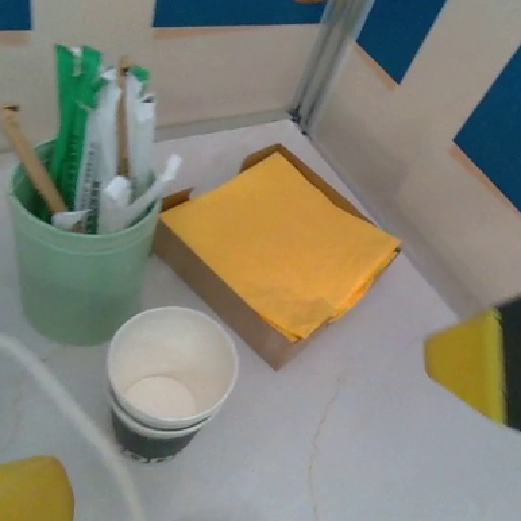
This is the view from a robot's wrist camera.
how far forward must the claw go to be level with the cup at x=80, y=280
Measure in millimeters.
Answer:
about 297 millimeters
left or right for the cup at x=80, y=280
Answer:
left
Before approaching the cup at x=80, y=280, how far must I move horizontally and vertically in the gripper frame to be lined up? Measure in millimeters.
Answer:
left by 193 millimeters, down by 100 millimeters
